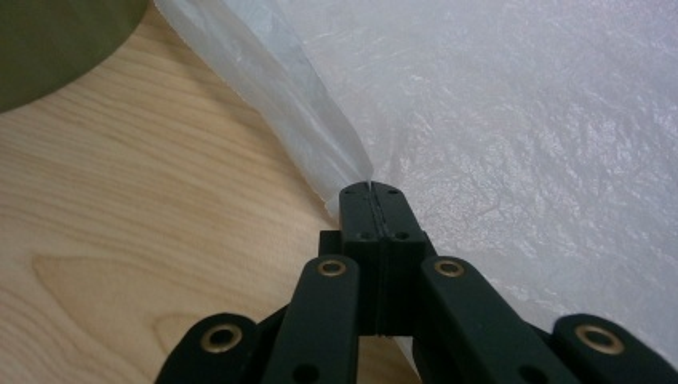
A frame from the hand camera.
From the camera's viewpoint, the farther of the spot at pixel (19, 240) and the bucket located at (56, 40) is the bucket located at (56, 40).
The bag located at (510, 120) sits 14.2 centimeters from the camera.
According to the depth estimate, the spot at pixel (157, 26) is 20.2 centimeters from the camera.
